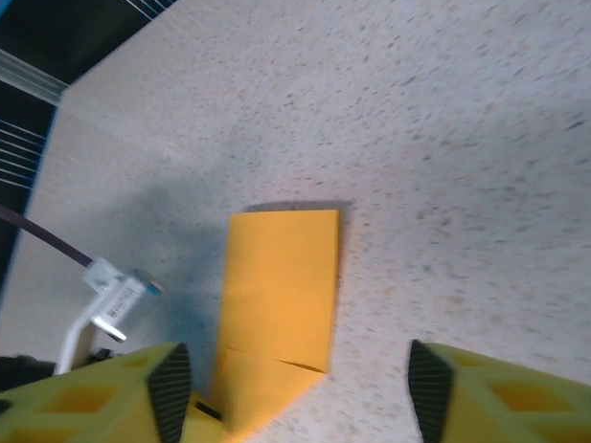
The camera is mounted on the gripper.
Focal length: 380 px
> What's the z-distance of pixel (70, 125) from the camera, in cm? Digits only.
67
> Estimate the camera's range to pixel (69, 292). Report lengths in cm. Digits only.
47
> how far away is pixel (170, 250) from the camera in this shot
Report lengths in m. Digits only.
0.37
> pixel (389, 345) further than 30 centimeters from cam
nope
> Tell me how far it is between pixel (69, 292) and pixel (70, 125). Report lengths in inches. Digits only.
14
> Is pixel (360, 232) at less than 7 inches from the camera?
nope
